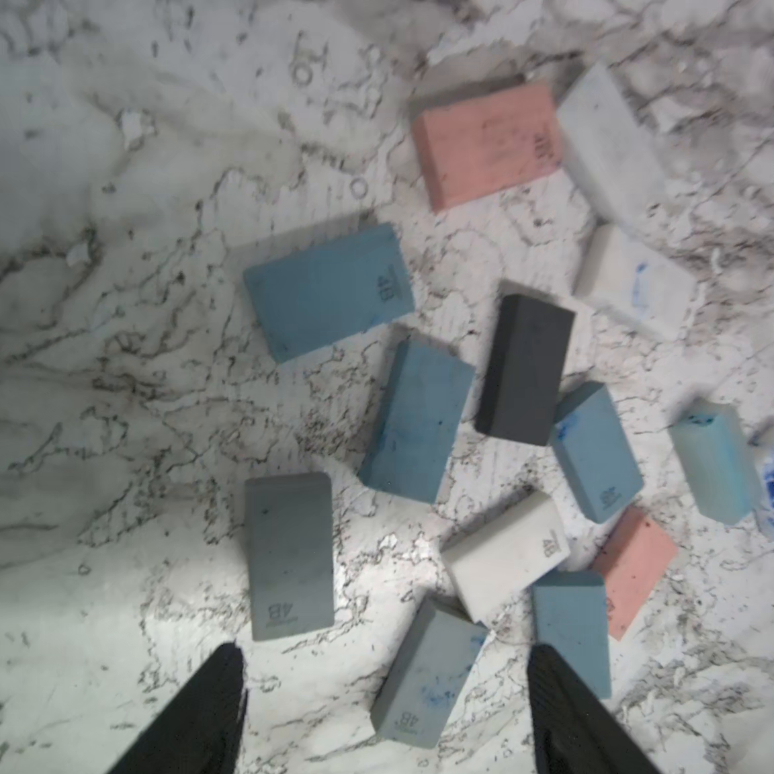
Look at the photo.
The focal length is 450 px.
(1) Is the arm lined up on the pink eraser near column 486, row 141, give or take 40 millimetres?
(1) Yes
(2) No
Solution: 2
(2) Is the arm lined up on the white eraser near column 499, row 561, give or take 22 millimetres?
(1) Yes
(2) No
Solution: 2
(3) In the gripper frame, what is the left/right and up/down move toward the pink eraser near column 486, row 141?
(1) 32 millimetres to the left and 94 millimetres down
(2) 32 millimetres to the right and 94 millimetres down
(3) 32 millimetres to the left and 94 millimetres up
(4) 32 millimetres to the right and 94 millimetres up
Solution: 4
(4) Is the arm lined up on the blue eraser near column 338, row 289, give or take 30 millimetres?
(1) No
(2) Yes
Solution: 1
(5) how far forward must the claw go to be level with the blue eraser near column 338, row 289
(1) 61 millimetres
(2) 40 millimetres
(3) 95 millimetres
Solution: 1
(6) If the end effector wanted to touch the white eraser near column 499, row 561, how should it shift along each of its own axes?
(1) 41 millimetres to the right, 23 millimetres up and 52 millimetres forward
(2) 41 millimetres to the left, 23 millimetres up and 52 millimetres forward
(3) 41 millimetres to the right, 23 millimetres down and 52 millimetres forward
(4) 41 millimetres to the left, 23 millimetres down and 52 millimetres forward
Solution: 3
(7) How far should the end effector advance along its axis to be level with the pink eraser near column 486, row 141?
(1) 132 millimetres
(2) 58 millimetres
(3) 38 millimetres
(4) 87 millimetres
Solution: 4
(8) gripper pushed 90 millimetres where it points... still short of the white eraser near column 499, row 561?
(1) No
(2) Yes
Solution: 1
